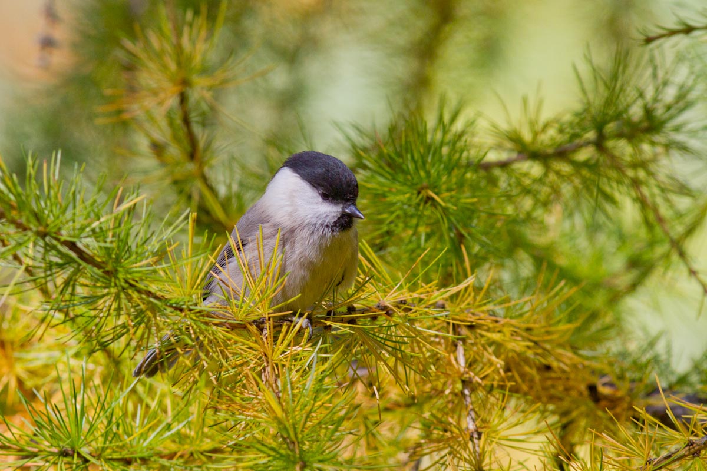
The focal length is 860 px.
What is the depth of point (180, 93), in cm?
29.8
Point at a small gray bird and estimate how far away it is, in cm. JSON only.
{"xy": [303, 242], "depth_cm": 28.6}
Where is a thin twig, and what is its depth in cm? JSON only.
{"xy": [468, 398], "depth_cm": 26.1}
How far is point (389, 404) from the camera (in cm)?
28.7
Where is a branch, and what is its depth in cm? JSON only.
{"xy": [539, 155], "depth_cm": 31.1}
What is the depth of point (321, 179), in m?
0.29
